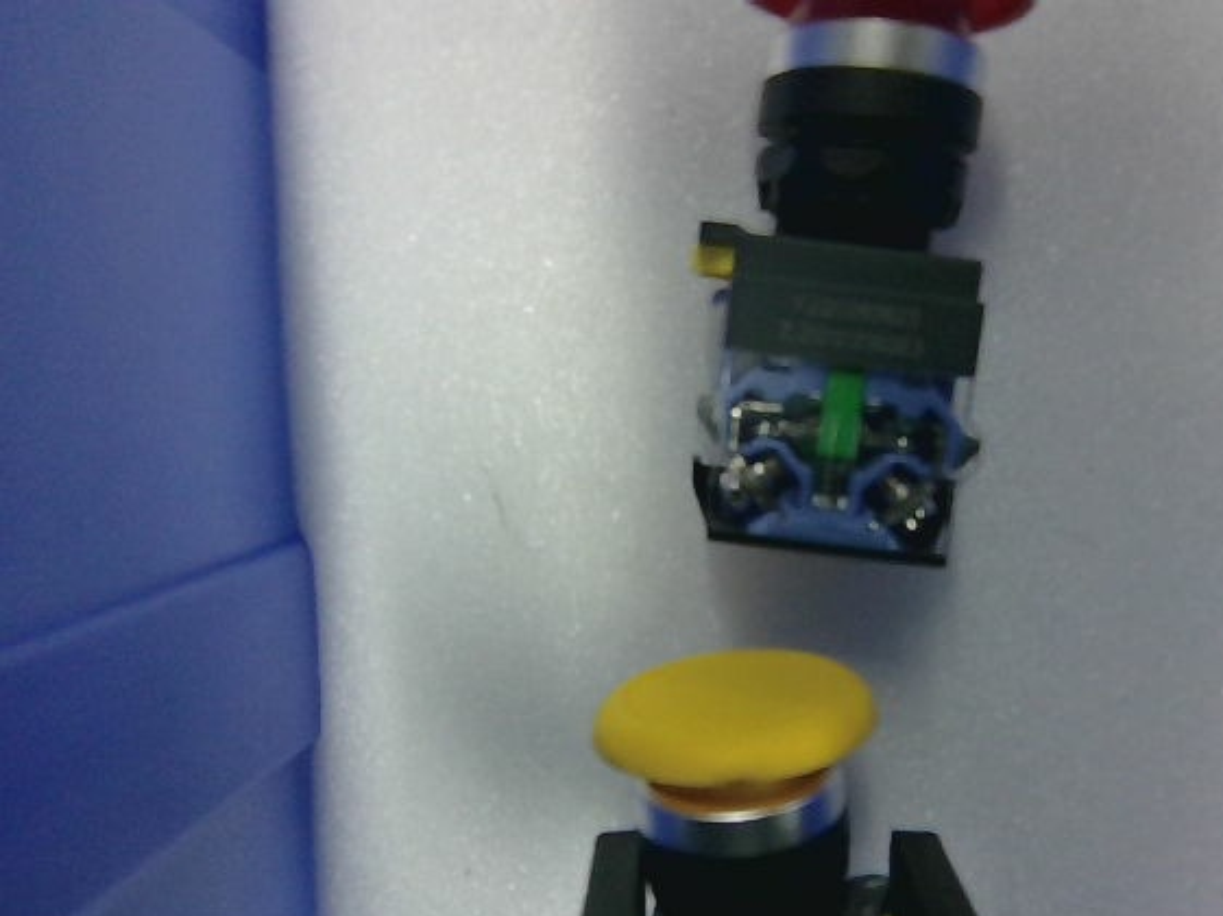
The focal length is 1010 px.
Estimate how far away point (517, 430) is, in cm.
16.0
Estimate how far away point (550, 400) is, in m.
0.16
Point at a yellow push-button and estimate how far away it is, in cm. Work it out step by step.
Position in the image: (733, 718)
Edge pixels: (596, 733), (872, 703)
Size in pixels = √((872 − 596)² + (733 − 703)²) = 278 px
Real size ≈ 4.0 cm
Distance = focal length × real size ÷ size in pixels = 1010 × 4.0 ÷ 278 = 14.5 cm
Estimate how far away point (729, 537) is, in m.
0.13
